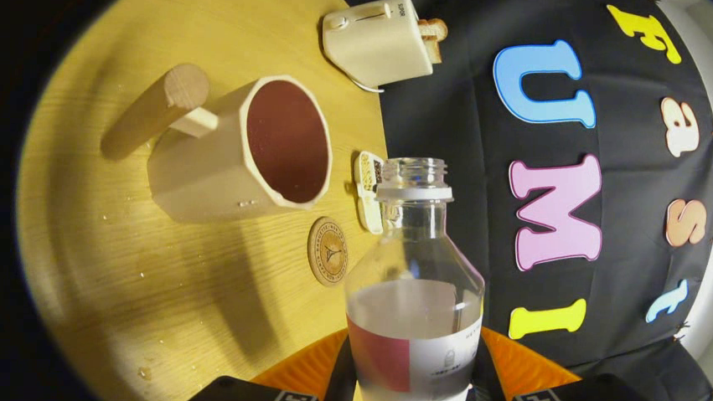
Compare the bottle at pixel x=415, y=305 with the cream toaster at pixel x=379, y=43: which one is closer to the camera?
A. the cream toaster B. the bottle
Answer: B
Tell me how much more distant the surface at x=380, y=38 is than the cup at pixel x=245, y=151.
A. 0.127 m B. 0.267 m C. 0.562 m
Answer: B
How far is the surface at x=534, y=156 from me, looking through this camera?
A. 0.609 m B. 1.158 m
Answer: A
Which is closer: the surface at x=561, y=214, the coaster at pixel x=328, y=250?
A. the coaster at pixel x=328, y=250 B. the surface at x=561, y=214
Answer: A
Where along the depth axis is the surface at x=270, y=254, counting from the camera?
A. 0.657 m B. 0.236 m C. 0.394 m D. 1.095 m
Answer: B
Estimate the distance from the camera to the surface at x=419, y=204.
A. 0.100 m B. 0.152 m C. 0.066 m
Answer: A
Quick one: the surface at x=586, y=40 or the surface at x=260, y=320, which is farther out from the camera?
A. the surface at x=260, y=320 B. the surface at x=586, y=40
Answer: B
